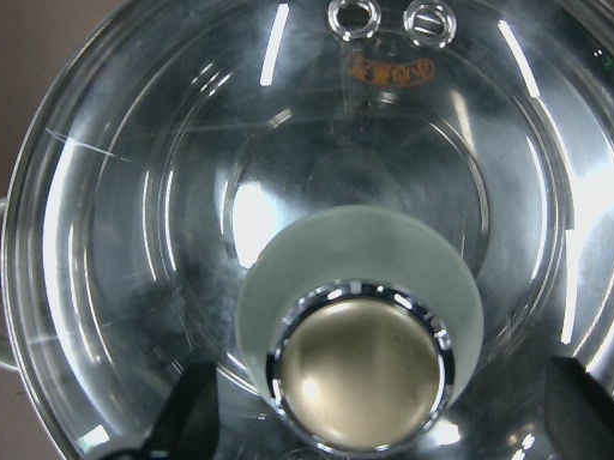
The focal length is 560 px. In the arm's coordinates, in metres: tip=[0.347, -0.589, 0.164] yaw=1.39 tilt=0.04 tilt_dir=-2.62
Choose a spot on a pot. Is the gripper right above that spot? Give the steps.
Pot: at (305, 145)
Where the gripper would land: (376, 373)
Error right in the image ~ -0.030 m
Error up in the image ~ 0.062 m
Image right, in the arm's axes = (cos(yaw), sin(yaw)) = (cos(1.39), sin(1.39)) = (0.180, 0.984)
Image up, in the arm's axes = (-sin(yaw), cos(yaw)) = (-0.984, 0.180)
Move = error right * image right + error up * image up = -0.030 * (0.180, 0.984) + 0.062 * (-0.984, 0.180) = (-0.066, -0.018) m
Goal = tip + move = (0.347, -0.589) + (-0.066, -0.018) = (0.281, -0.607) m
Distance to move = sqrt((-0.066)**2 + (-0.018)**2) = 0.068 m
Lined up (within 0.02 m)? 0.068 >= 0.02, so no
